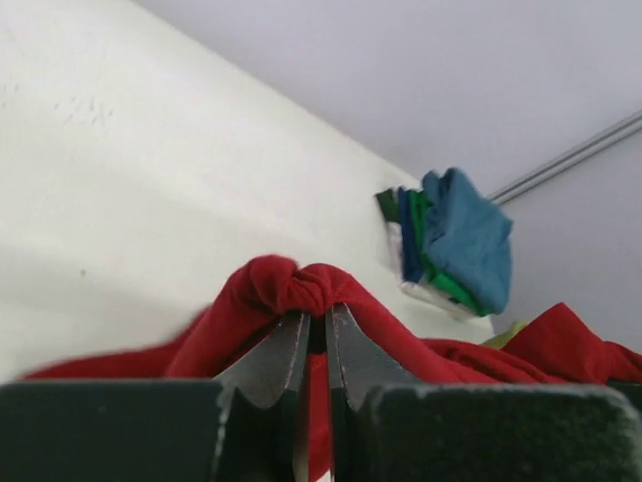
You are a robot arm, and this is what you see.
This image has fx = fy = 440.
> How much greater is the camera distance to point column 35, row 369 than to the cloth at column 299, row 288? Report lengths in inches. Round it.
8in
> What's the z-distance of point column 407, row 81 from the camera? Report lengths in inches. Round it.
31in
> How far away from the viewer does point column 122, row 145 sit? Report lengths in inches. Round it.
20in
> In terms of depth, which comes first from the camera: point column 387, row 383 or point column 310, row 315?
point column 387, row 383
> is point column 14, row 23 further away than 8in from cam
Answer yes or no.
yes
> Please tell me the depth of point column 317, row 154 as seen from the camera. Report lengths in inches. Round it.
31in
